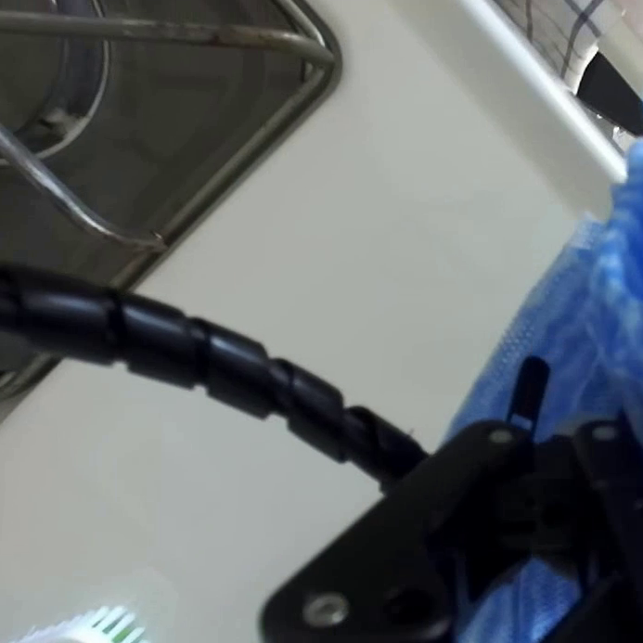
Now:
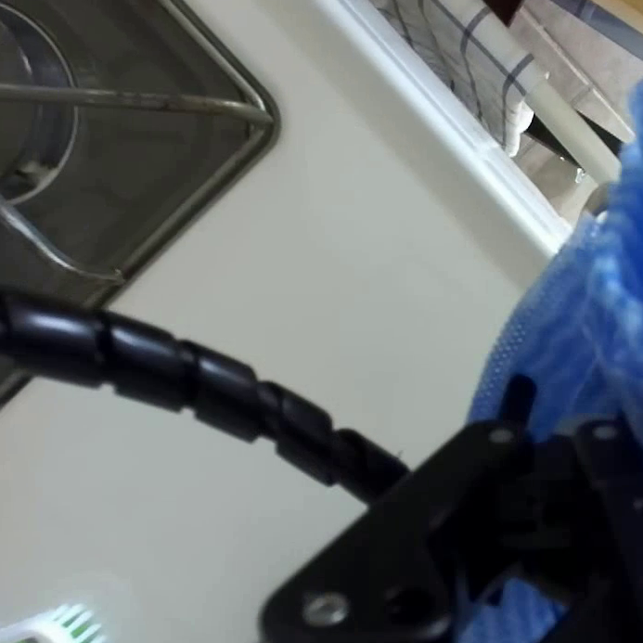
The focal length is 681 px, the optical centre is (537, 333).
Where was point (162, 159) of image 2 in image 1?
[206, 106]
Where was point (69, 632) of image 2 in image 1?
[110, 638]
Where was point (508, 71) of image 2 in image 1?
[581, 9]
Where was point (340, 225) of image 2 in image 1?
[411, 184]
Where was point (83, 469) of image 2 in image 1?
[124, 458]
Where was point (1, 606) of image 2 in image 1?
[39, 606]
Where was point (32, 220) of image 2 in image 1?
[62, 177]
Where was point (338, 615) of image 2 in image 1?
on the gripper
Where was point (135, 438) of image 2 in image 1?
[180, 424]
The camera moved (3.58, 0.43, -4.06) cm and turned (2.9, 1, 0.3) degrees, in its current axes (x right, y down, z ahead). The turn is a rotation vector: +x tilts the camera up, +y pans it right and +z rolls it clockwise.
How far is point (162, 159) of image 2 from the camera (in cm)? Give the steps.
In image 1: (206, 106)
Lens distortion: small
With the camera's turn undone = (206, 106) rotated by (-2.9, -1, -0.3) degrees = (195, 144)
Shift in x = 195 - 162 = 33 px
Pixels from centre = 195 - 537 = -342 px
Depth = (focal length * move right - pixels from centre * move ahead) / shift = (681 * 3.58 - (-342) * (-4.06)) / 33 = (2437.98 - 1388.52) / 33 = 1049.46 / 33 = 31.8 cm
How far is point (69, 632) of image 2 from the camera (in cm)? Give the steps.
In image 1: (110, 638)
Lens distortion: small
With the camera's turn undone = (110, 638) rotated by (-2.9, -1, -0.3) degrees = (84, 687)
Shift in y = 687 - 632 = 55 px
Pixels from centre = 687 - 333 = 354 px
Depth = (focal length * move down - pixels from centre * move ahead) / shift = (681 * 0.43 - 354 * (-4.06)) / 55 = (292.83 - (-1437.24)) / 55 = 1730.07 / 55 = 31.5 cm
